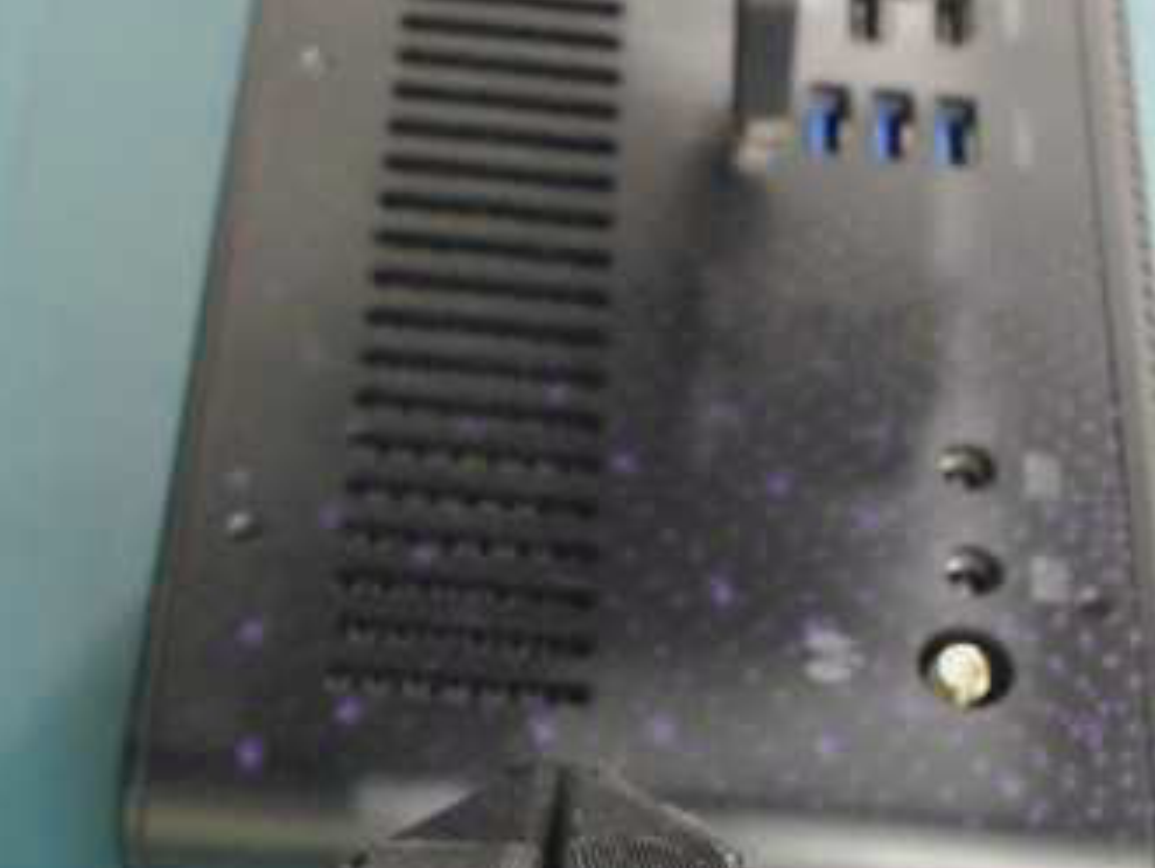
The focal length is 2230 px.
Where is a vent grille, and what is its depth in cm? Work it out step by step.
Position in the image: (481, 411)
Endpoints: (367, 298), (612, 313)
Size in pixels = √((612 − 367)² + (313 − 298)²) = 245 px
Real size ≈ 2.9 cm
Distance = focal length × real size ÷ size in pixels = 2230 × 2.9 ÷ 245 = 26.4 cm
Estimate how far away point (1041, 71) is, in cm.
29.6
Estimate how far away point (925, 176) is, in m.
0.283
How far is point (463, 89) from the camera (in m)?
0.281
